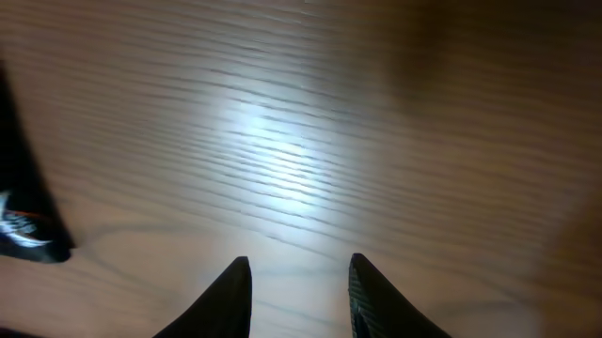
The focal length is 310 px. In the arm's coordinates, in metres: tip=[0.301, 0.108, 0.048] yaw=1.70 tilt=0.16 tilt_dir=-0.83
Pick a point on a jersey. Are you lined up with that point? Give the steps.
Jersey: at (23, 221)
Spot straight below the gripper: (315, 177)
Gap right in the picture ≈ -0.175 m
Gap up in the picture ≈ -0.042 m
Picture right, in the arm's axes = (cos(yaw), sin(yaw)) = (cos(1.70), sin(1.70)) = (-0.129, 0.992)
Picture up, in the arm's axes = (-sin(yaw), cos(yaw)) = (-0.992, -0.129)
Move = gap right * picture right + gap up * picture up = -0.175 * (-0.129, 0.992) + (-0.042) * (-0.992, -0.129) = (0.064, -0.168) m
Target = tip + move = (0.301, 0.108) + (0.064, -0.168) = (0.365, -0.060) m
Distance to move = sqrt(0.064^2 + (-0.168)^2) = 0.180 m
Lined up (within 0.02 m)? 0.180 >= 0.02, so no
